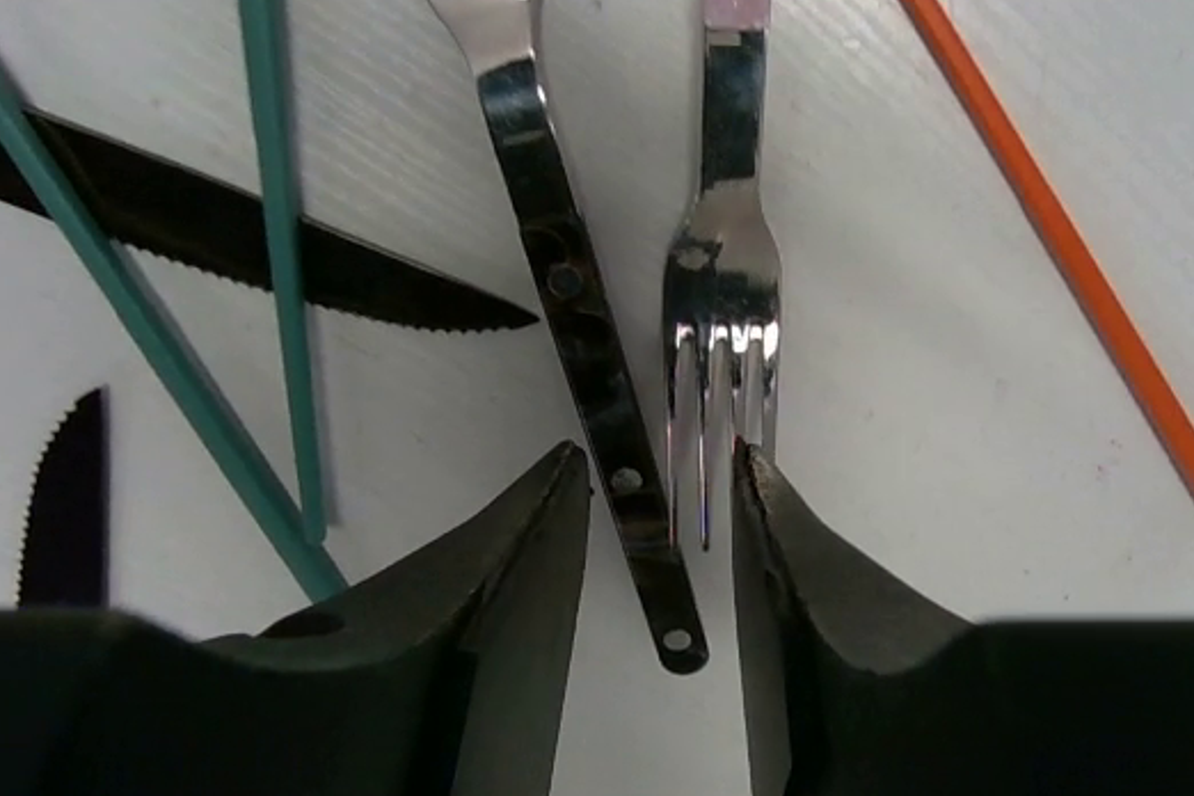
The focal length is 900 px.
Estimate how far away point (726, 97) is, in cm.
16.2
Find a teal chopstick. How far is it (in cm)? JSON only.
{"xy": [266, 58], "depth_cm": 15.8}
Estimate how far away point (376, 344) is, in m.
0.184
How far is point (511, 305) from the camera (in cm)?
18.2
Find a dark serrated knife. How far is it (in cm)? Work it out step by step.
Pixel: (67, 534)
Opposite edges: (30, 497), (105, 499)
Apparent size = √((105 − 30)² + (499 − 497)²) = 75 px
True size ≈ 1.6 cm
Distance from the camera = focal length × true size ÷ apparent size = 900 × 1.6 ÷ 75 = 19.2 cm
